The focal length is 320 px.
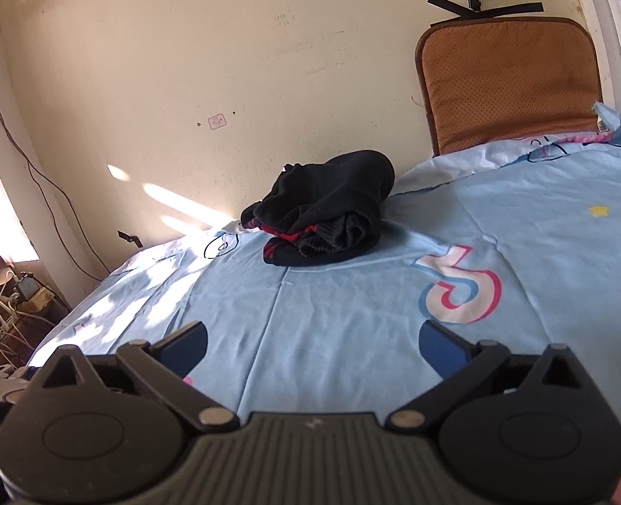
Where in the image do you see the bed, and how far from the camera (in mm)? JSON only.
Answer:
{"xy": [363, 315], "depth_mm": 278}

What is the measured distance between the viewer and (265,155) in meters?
0.570

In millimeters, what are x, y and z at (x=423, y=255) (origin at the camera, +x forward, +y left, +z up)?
(319, -116, -3)

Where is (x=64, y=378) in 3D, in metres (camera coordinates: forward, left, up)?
(0.064, 0.067, -0.035)

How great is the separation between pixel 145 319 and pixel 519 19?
2.495 feet

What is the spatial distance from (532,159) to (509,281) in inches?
11.18

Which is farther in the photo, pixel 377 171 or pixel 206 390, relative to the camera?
pixel 377 171

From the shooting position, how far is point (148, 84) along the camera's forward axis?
52.0cm

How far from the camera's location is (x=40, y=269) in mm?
634

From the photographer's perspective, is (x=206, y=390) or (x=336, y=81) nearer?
(x=206, y=390)

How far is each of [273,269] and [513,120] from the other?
0.459m

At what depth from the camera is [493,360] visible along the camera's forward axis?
75mm

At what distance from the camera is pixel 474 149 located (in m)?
0.465

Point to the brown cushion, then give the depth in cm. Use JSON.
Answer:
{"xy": [506, 85], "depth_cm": 40.6}

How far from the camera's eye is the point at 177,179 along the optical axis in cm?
62.2

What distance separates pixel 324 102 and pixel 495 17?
0.342 meters

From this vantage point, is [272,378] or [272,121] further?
[272,121]

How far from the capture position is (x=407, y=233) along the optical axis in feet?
1.168

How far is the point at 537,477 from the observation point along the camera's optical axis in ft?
0.110
